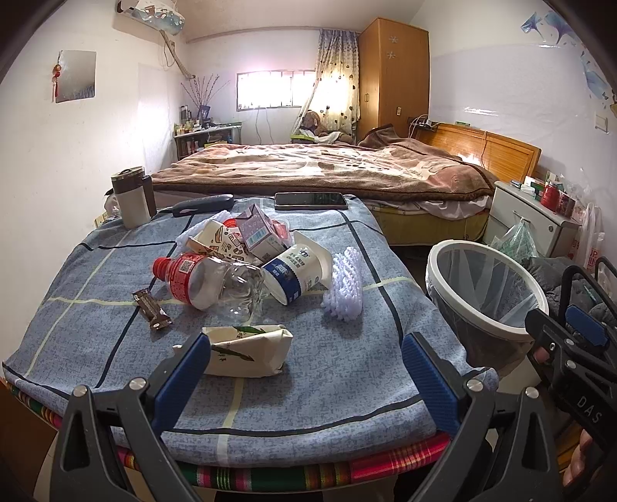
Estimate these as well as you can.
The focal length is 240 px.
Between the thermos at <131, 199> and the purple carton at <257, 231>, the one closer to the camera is the purple carton.
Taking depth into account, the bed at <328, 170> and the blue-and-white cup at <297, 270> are 970 millimeters apart.
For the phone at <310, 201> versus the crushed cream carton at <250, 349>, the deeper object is the phone.
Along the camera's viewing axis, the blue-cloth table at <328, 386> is 175 millimeters out.
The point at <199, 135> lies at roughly 2194 millimeters from the camera.
